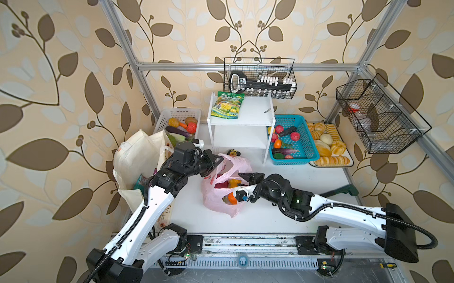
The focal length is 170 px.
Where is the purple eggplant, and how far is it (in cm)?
(170, 129), 113.6 cm
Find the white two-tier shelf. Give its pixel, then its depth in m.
(248, 131), 0.962 m
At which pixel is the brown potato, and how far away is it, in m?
(172, 122), 1.139 m
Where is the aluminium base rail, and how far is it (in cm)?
(218, 251), 73.9 cm
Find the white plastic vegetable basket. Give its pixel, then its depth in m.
(162, 123), 1.115 m
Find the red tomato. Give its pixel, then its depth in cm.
(191, 127), 109.1 cm
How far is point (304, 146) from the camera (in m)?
1.04
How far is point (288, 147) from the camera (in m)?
1.08
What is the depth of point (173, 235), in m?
0.62
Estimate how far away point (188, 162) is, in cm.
55.5
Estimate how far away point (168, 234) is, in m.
0.62
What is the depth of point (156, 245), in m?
0.54
